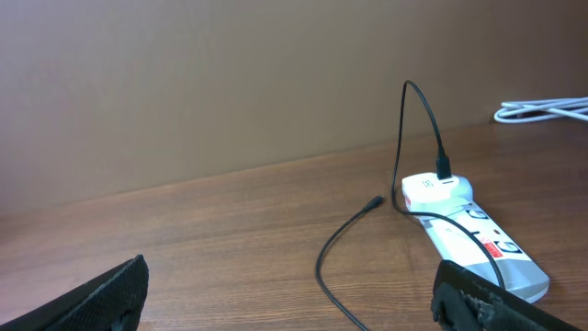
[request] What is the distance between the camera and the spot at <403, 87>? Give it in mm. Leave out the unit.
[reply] 553
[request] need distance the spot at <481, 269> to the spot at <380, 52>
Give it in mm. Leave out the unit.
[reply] 406
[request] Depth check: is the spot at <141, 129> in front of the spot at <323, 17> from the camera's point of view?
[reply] no
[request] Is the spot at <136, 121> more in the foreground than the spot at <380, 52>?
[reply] no
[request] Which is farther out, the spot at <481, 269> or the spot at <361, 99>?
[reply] spot at <361, 99>
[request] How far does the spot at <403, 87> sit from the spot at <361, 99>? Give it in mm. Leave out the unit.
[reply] 79
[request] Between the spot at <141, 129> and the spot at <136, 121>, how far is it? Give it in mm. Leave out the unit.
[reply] 19
